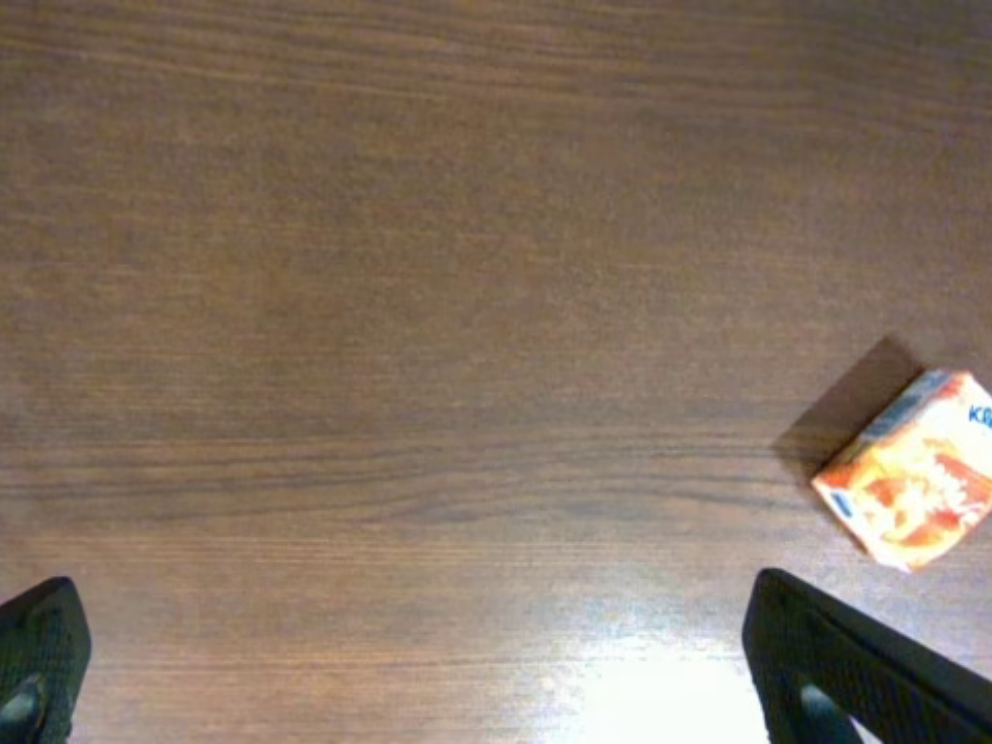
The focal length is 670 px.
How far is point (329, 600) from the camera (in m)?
0.274
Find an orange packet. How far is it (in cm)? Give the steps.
Position in the image: (941, 455)
Edge pixels: (876, 417), (977, 524)
Size in the image = √((977 - 876)² + (524 - 417)²) = 147 px
Physical size ≈ 5.8 cm
Depth = focal length × physical size / size in the image = 670 × 5.8 / 147 = 26.4 cm
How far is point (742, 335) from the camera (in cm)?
28.7
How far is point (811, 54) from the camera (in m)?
0.281
